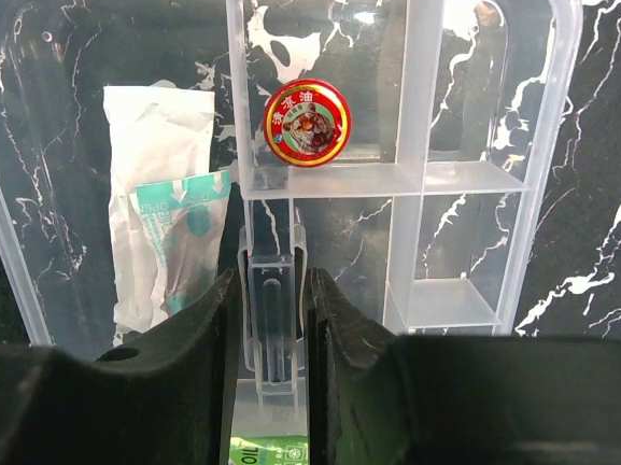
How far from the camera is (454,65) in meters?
0.16

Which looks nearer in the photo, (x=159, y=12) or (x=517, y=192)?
(x=159, y=12)

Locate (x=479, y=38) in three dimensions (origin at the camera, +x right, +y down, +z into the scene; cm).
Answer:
(6.2, -7.1, 15.5)

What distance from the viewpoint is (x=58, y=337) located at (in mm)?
190

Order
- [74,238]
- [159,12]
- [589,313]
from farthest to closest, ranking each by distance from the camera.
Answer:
[589,313], [74,238], [159,12]

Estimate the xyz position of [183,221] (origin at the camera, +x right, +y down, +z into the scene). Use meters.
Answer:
(-0.046, -0.004, 0.151)

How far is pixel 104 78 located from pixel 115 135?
0.02 meters

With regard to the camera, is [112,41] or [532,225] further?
[532,225]

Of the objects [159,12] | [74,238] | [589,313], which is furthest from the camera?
[589,313]

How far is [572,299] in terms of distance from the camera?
0.20 meters

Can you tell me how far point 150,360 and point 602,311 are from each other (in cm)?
21.1

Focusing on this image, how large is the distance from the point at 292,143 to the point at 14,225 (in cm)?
12.2

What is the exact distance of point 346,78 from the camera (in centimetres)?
15.7

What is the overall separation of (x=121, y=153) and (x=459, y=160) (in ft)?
0.42

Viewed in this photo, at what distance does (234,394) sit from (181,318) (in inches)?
1.33

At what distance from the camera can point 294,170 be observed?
6.32 inches

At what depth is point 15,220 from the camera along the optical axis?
6.66 inches

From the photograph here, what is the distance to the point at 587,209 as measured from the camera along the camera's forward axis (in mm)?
182

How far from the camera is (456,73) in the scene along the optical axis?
0.522ft

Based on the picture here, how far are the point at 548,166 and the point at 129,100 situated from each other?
0.16m

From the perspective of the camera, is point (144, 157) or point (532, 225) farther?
point (532, 225)

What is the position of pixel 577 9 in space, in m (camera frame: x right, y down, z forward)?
(0.096, -0.081, 0.153)

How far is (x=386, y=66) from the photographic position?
157 mm
